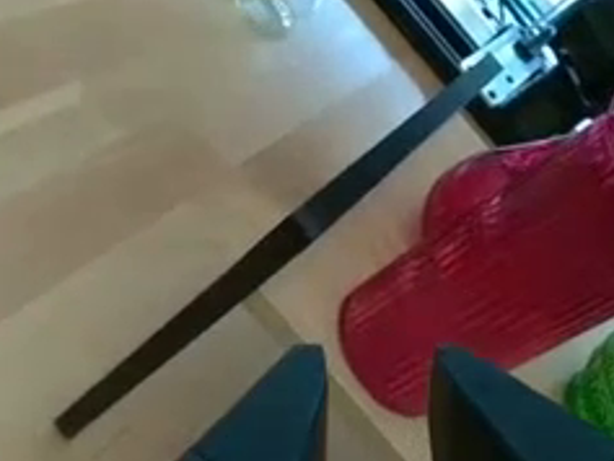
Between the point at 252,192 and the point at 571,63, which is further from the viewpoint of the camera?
the point at 571,63

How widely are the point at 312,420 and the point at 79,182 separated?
38.7cm

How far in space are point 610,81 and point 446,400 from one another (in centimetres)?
67.1

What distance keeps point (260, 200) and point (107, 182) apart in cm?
10.8

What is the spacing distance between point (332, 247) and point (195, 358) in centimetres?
15.5

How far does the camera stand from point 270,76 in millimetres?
611

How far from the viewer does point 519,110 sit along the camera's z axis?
30.24 inches

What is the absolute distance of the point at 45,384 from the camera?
373mm

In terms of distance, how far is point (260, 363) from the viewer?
0.460 metres

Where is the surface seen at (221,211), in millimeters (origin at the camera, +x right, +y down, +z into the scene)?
(-51, -12, 503)

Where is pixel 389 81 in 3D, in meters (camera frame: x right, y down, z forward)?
(0.070, -0.127, 0.716)

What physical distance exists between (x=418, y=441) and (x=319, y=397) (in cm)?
20.5

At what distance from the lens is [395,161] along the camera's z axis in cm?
30.1

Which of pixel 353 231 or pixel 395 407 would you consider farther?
pixel 353 231

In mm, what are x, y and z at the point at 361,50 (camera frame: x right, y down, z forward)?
(46, -153, 716)

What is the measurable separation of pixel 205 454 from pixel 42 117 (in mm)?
411

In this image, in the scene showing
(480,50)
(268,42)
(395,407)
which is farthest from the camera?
(480,50)

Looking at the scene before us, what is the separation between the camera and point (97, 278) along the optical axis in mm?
421

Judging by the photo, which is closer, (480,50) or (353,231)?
(353,231)

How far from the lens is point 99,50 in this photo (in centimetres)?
51.0

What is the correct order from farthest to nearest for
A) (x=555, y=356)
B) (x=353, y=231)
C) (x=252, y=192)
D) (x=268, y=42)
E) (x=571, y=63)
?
(x=571, y=63) > (x=268, y=42) > (x=252, y=192) > (x=555, y=356) > (x=353, y=231)

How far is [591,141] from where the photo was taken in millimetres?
230

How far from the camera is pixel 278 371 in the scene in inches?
3.77
